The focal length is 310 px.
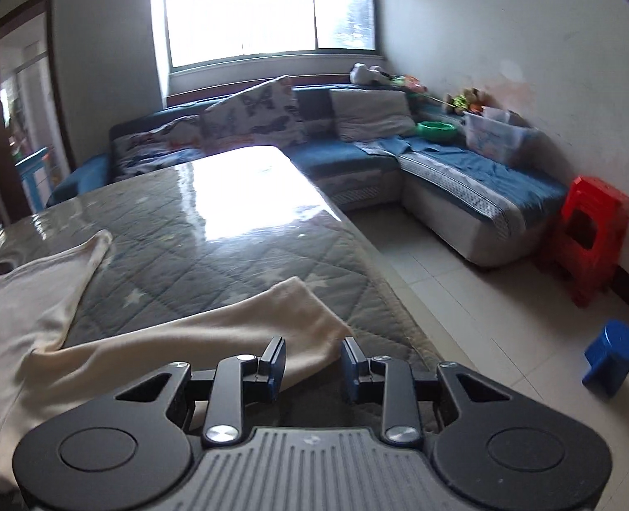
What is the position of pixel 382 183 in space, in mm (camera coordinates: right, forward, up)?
(379, 1639, 406)

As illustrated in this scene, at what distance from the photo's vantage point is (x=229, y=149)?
177.9 centimetres

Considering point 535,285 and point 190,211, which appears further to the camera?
point 535,285

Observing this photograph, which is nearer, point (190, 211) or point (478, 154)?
point (190, 211)

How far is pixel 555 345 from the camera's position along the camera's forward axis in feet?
2.870

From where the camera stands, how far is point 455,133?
1.722 m

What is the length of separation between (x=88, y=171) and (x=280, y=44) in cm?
205.4

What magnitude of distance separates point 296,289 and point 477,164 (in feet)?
5.200

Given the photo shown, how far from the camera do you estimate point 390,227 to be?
1622 millimetres

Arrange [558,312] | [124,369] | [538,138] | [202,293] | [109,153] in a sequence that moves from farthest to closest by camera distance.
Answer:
[109,153] > [538,138] > [558,312] > [202,293] > [124,369]

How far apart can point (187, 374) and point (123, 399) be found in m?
0.026

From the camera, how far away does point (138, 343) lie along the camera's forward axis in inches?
6.77

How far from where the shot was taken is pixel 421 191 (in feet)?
4.949

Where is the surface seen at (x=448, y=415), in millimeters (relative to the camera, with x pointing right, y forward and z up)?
(35, 65, -41)

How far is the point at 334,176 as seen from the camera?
1558mm

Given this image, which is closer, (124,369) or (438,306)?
(124,369)

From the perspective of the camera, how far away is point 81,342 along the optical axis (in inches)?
7.44

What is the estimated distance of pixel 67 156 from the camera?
1613 mm

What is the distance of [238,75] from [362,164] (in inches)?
62.88

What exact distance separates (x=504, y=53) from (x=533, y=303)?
1.527 m

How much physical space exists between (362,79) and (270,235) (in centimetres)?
222.5

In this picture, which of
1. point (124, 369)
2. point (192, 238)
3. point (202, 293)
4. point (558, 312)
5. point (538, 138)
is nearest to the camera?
point (124, 369)

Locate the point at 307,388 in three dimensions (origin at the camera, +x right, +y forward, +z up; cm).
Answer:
(-0.4, 16.1, -7.5)
